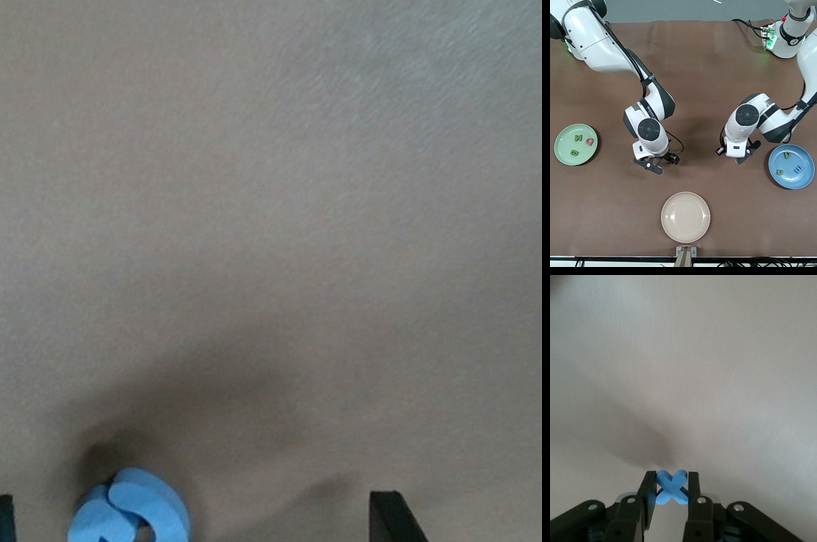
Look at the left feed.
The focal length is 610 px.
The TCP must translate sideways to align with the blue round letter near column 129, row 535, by 0.6 inches left.
